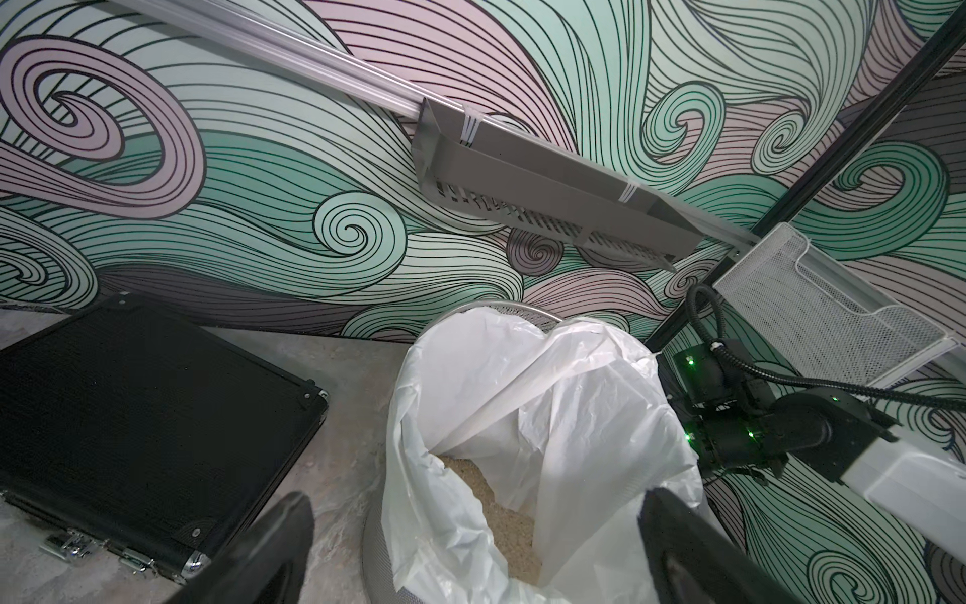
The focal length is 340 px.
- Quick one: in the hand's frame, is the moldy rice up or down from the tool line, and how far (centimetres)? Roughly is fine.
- 35 cm down
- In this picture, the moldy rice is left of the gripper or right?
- right
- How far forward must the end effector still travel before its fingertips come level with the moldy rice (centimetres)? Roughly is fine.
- roughly 22 cm
